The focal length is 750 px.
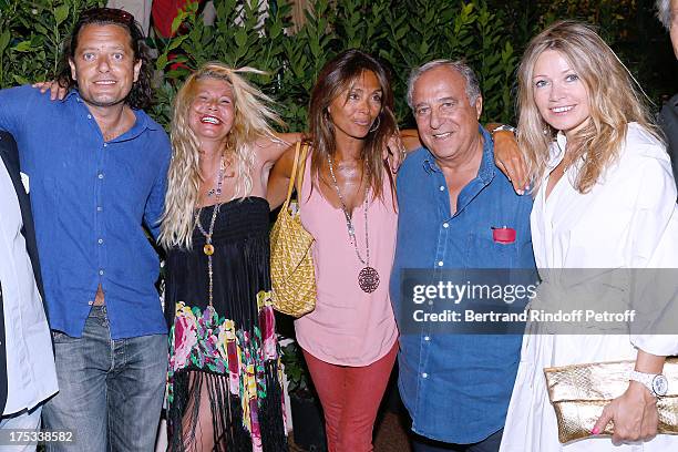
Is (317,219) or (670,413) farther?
(317,219)

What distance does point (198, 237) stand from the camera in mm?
3217

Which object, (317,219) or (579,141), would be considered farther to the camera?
(317,219)

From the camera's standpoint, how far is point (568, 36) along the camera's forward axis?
8.36 feet

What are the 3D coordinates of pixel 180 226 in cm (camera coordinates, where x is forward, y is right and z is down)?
(324, -69, 0)

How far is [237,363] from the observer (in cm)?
324

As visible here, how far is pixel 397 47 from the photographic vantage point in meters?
4.77

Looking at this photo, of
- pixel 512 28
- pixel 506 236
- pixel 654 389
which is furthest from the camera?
pixel 512 28

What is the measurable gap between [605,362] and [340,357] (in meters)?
1.31

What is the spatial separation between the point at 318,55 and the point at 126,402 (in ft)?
6.85

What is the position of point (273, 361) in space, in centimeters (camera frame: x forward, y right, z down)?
(335, -30, 61)

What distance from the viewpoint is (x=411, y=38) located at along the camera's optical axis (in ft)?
16.1

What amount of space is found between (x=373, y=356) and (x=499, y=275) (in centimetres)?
73

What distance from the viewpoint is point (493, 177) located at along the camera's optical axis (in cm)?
298

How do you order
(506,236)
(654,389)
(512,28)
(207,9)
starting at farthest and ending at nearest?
(512,28) → (207,9) → (506,236) → (654,389)

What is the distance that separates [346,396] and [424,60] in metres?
2.38

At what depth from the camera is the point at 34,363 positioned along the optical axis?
264 cm

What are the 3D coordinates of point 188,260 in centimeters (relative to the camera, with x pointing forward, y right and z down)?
(323, -65, 15)

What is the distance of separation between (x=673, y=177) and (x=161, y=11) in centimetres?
274

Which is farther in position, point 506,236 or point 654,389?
point 506,236

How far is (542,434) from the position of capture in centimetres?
254

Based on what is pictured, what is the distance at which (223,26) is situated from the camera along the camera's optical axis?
12.5ft

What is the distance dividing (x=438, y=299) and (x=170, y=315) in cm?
118
